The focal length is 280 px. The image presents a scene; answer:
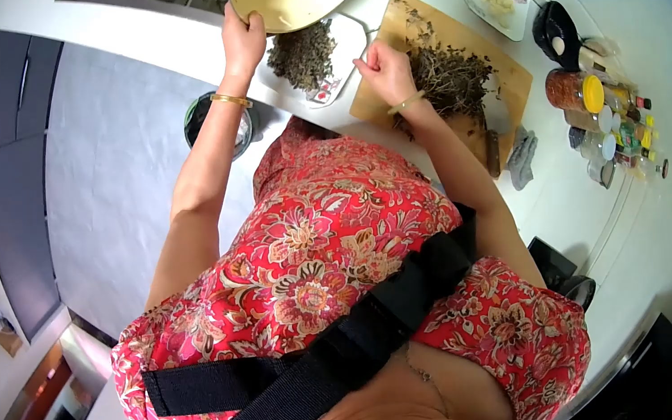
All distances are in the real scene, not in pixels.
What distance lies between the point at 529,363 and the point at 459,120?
53.4 centimetres

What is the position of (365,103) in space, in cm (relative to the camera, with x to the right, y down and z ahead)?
(6.0, -20.5, 50.8)

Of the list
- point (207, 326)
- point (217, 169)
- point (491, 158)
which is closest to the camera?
point (207, 326)

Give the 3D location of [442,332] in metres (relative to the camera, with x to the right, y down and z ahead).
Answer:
(0.066, 0.074, 0.147)

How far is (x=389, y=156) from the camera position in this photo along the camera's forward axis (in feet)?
1.40

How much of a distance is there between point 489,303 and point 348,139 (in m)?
0.35

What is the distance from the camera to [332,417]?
4.42 inches

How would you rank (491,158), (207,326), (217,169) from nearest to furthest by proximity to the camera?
1. (207,326)
2. (217,169)
3. (491,158)

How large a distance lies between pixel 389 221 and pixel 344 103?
38.6cm

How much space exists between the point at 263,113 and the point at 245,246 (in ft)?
3.98

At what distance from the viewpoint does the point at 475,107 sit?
48.7cm

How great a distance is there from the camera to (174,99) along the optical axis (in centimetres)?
115.6

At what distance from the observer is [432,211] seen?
206 millimetres

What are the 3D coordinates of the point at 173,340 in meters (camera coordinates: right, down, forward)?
(-0.101, 0.087, 0.141)

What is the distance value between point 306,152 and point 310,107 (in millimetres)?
113

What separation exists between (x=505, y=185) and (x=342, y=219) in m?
0.65

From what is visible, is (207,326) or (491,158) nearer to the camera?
(207,326)

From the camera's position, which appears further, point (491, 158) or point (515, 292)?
point (491, 158)

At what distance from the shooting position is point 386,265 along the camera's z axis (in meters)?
0.18

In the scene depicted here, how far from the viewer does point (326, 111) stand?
1.706ft

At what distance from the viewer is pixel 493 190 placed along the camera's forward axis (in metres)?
0.33

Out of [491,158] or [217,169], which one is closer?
[217,169]

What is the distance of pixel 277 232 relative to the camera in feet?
0.61
